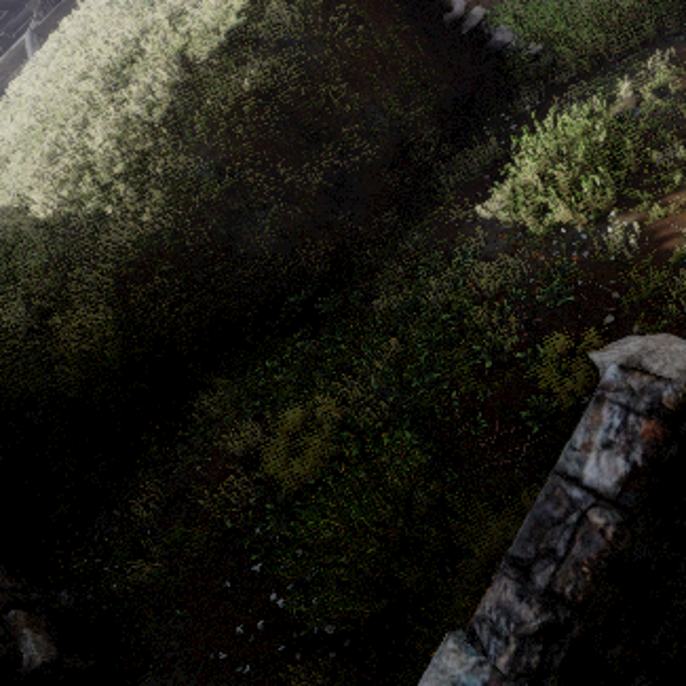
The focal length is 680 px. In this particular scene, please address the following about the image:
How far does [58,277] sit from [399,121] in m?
4.38

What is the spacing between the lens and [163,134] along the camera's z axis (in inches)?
334

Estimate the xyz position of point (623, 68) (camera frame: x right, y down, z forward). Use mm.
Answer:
(3670, -3592, 8116)

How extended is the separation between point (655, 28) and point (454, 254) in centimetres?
440

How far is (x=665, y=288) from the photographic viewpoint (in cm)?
568

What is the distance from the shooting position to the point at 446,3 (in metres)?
8.64

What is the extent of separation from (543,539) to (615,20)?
8.39 metres

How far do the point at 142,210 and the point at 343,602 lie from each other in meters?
5.14

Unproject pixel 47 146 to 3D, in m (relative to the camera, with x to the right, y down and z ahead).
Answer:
(-3.64, -2.53, 9.36)

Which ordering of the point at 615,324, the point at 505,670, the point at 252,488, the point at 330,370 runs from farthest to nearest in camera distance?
the point at 330,370 > the point at 252,488 > the point at 615,324 > the point at 505,670

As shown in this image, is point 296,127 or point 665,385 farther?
point 296,127

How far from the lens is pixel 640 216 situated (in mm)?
6400

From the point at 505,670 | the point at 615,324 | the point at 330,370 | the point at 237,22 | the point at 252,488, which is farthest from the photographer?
the point at 237,22

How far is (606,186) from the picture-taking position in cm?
689

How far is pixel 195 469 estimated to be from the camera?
23.8 ft

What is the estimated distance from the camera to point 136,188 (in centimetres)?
832

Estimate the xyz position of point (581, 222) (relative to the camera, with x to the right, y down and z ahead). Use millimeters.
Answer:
(2513, -1259, 6692)

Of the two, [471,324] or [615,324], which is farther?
[471,324]

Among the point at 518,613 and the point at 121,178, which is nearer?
the point at 518,613

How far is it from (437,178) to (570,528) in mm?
6513

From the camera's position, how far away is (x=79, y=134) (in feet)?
30.7

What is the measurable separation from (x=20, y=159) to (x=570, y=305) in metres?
7.68

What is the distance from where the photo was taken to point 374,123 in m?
8.44
